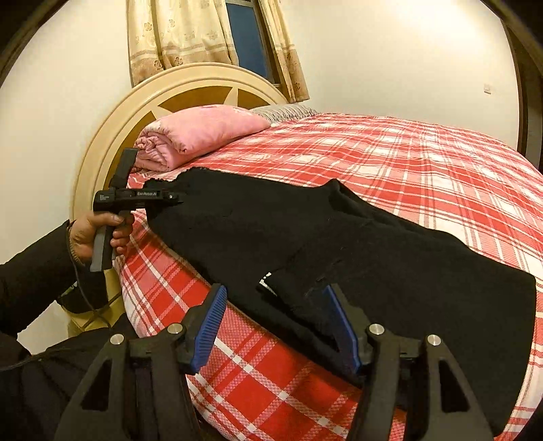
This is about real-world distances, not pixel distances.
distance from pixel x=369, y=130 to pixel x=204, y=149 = 23.0 inches.
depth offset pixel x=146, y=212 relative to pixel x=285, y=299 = 5.8 inches.
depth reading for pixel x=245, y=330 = 6.4 inches.
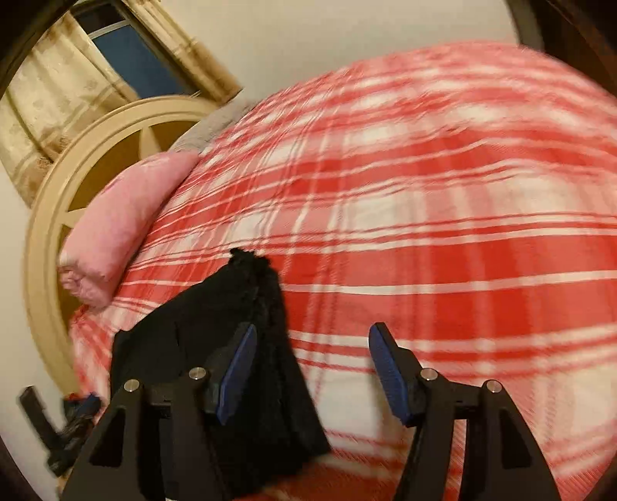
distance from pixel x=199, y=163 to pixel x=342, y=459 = 31.6 inches.
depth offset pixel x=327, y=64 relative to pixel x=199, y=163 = 16.2 inches.
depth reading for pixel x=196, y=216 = 14.8 inches.
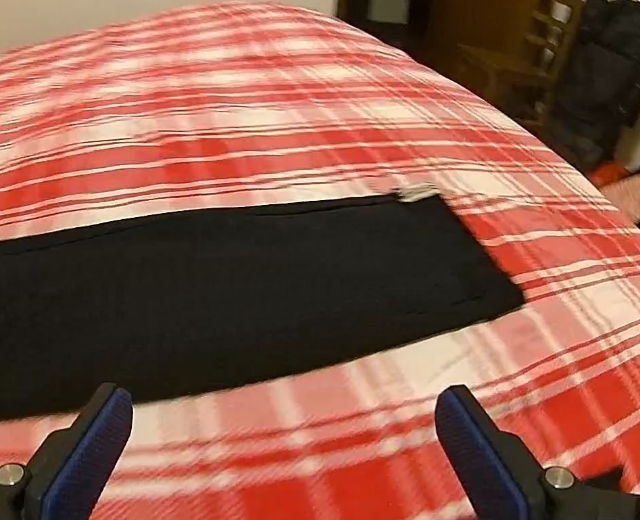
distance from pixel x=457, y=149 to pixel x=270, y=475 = 13.4 inches.
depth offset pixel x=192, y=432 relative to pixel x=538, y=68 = -55.0 inches.
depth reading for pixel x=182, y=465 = 5.7 inches.
